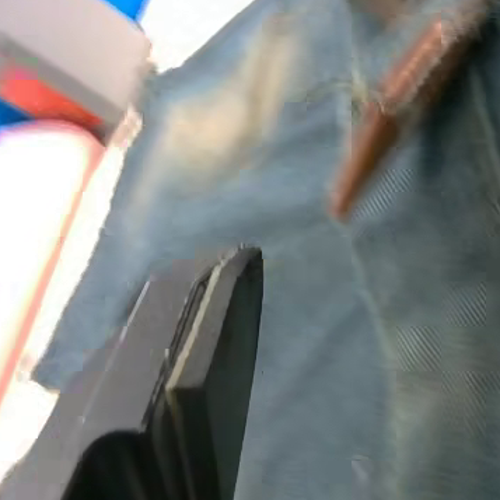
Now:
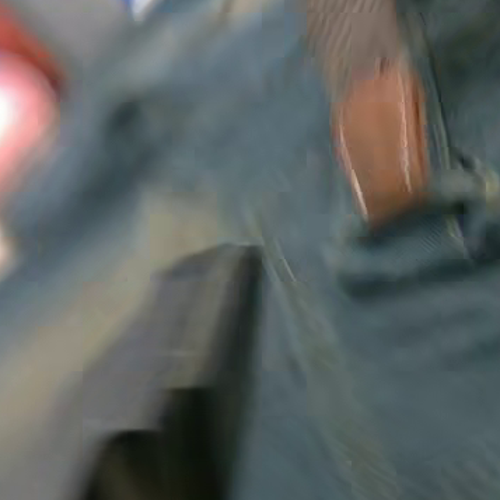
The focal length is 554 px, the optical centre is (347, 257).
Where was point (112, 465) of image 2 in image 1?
on the gripper
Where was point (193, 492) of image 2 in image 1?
on the gripper
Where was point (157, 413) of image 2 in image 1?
on the gripper
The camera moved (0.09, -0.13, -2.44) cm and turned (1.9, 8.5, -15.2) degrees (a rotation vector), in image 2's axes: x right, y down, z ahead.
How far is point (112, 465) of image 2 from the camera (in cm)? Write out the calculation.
Same point in image 1: it moves with the camera, so can't triangulate
Estimated depth ~ 5.3 cm
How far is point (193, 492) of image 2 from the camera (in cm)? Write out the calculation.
Same point in image 1: it moves with the camera, so can't triangulate
Estimated depth ~ 6.2 cm
